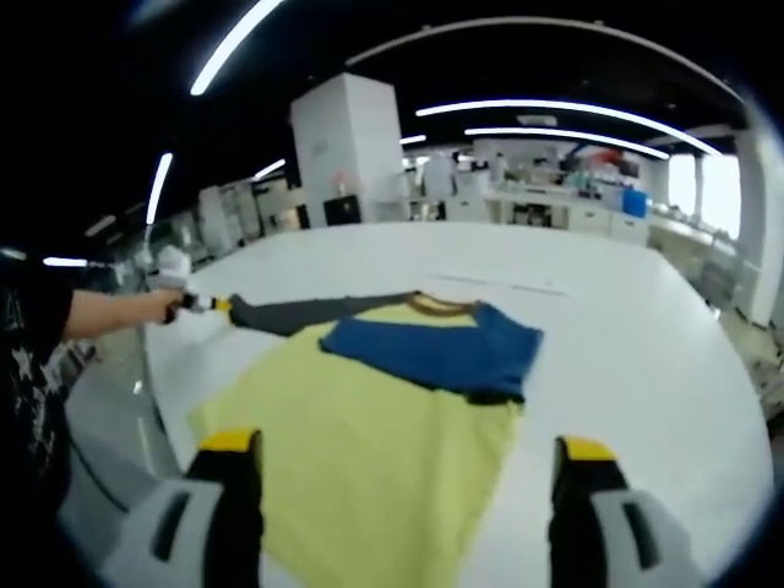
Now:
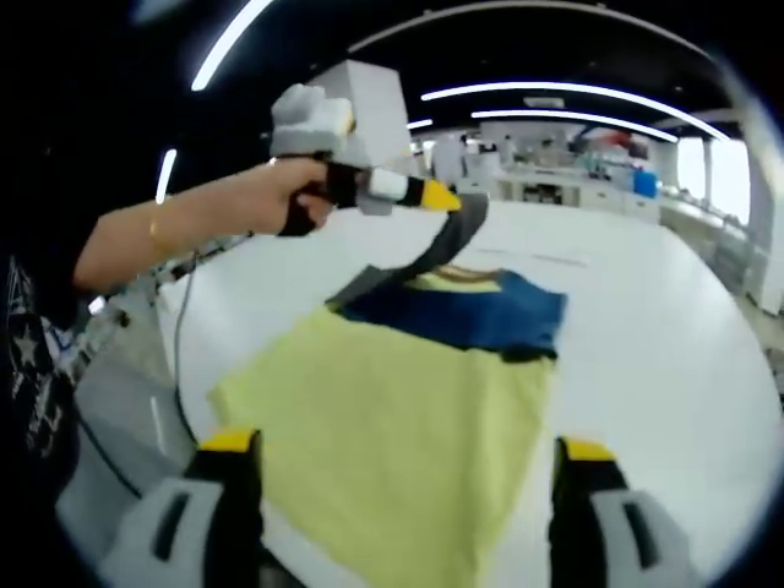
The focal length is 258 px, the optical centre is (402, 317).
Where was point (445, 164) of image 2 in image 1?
[435, 182]
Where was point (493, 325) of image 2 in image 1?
[462, 364]
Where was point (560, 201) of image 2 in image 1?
[549, 221]
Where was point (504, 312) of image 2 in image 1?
[475, 350]
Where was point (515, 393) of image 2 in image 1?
[477, 437]
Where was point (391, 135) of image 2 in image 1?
[383, 150]
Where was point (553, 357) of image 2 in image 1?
[520, 401]
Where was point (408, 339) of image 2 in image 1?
[378, 376]
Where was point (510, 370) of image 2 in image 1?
[475, 413]
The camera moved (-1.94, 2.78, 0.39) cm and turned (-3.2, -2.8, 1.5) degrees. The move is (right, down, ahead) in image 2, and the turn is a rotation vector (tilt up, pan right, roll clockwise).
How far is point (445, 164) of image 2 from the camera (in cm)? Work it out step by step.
Same point in image 1: (435, 182)
Lens distortion: too large to triangulate
Depth by eye ≈ 215.2 cm
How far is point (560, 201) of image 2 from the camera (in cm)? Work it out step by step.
Same point in image 1: (549, 221)
Lens distortion: too large to triangulate
Depth by eye ≈ 365.9 cm
